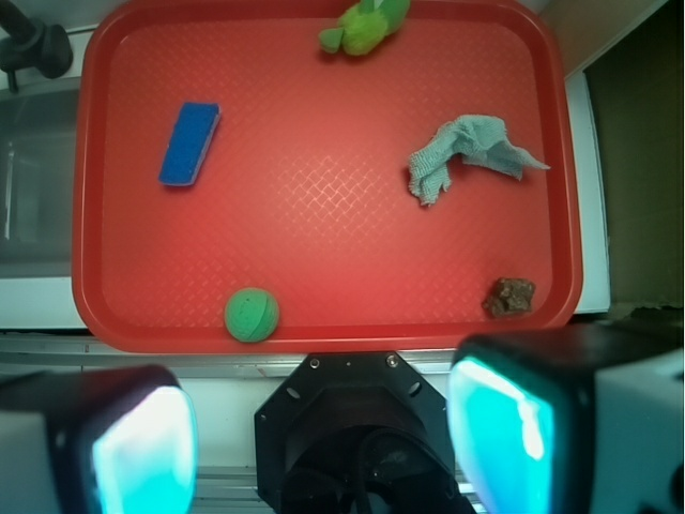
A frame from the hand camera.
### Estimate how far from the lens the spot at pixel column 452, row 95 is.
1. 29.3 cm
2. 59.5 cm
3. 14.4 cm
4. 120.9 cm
1

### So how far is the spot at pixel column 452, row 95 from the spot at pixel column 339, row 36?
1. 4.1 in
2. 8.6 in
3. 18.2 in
1

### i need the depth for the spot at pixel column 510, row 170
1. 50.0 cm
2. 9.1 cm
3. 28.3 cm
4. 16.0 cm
3

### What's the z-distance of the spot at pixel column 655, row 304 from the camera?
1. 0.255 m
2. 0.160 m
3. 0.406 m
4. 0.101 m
1

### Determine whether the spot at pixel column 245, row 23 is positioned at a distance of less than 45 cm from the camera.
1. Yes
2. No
1

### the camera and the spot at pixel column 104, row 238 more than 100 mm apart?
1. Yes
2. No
1

